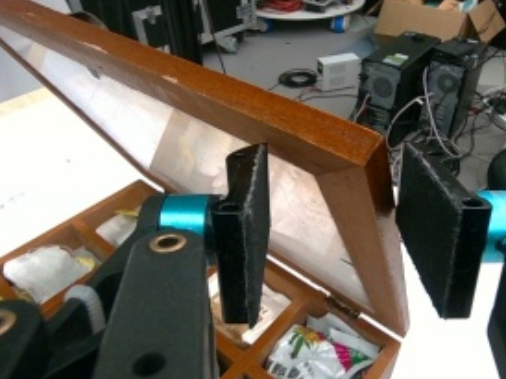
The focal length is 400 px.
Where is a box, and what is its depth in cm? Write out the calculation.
Position in the image: (407, 12)
Opposite edges: (379, 15), (497, 12)
Size in the image = sqrt((497 - 379)^2 + (15 - 12)^2) = 118 px
Physical size ≈ 68.0 cm
Depth = focal length * physical size / size in the image = 400 * 68.0 / 118 = 230.5 cm
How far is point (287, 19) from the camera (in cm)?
290.9
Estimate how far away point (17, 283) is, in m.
0.272
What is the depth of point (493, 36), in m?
2.334
